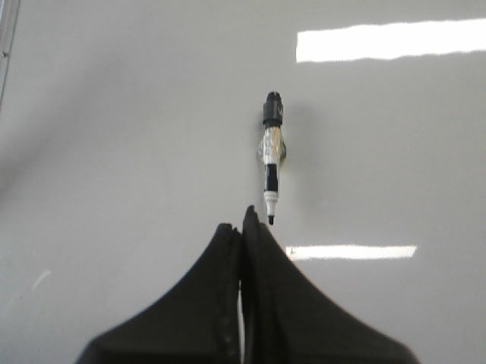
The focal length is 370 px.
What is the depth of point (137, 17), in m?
0.453
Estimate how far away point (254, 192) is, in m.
0.385
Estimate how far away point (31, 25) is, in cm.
45.6
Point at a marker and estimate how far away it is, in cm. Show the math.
Location: (272, 149)
Edge pixels: (272, 92), (272, 224)
Apparent size = 224 − 92 = 132 px
Actual size ≈ 13.9 cm
Depth = focal length × actual size / apparent size = 370 × 13.9 / 132 = 39.0 cm
